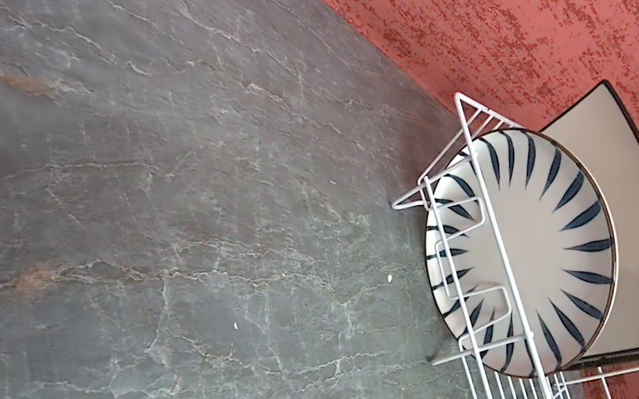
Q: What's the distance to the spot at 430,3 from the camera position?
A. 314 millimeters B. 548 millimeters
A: B
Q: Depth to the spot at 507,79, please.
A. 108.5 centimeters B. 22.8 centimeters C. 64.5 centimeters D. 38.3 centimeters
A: C
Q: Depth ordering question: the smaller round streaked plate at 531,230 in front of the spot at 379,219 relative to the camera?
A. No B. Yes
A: B
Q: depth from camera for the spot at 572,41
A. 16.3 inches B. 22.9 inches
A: B
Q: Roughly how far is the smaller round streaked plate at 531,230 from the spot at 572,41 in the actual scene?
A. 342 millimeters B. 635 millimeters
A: A
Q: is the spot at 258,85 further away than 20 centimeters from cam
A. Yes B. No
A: A
